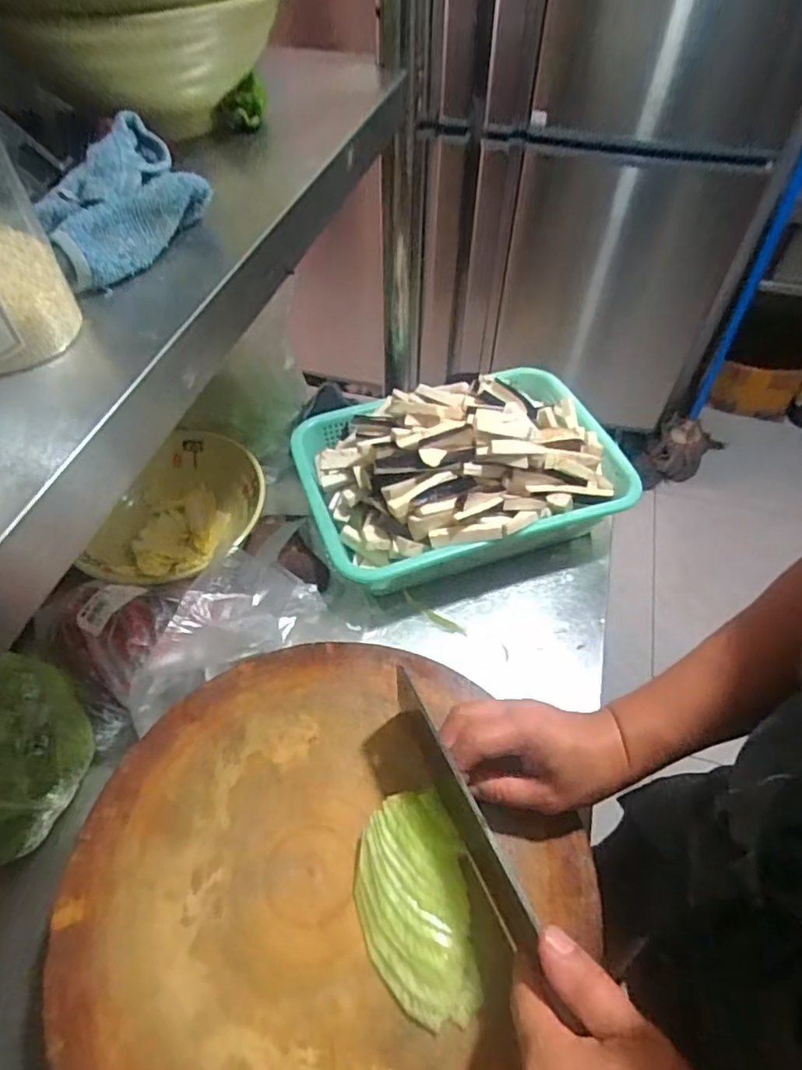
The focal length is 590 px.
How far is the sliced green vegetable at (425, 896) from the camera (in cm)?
39.9
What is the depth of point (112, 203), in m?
0.300
